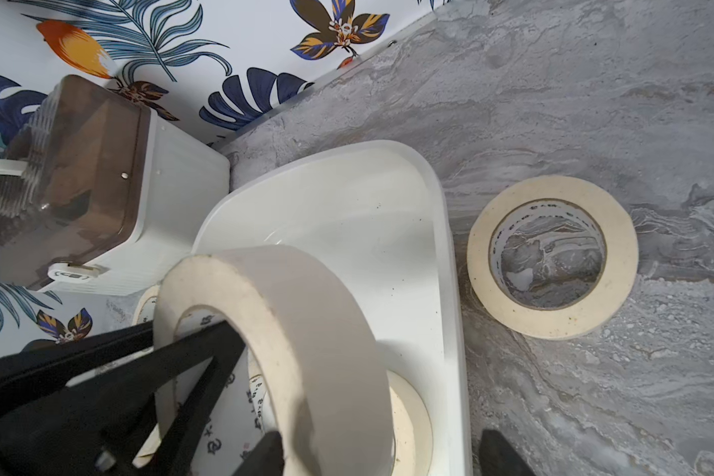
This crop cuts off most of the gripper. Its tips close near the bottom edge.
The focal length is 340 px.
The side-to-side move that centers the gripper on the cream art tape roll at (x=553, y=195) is 127 mm right.
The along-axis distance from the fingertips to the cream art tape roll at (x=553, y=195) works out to 191 mm.
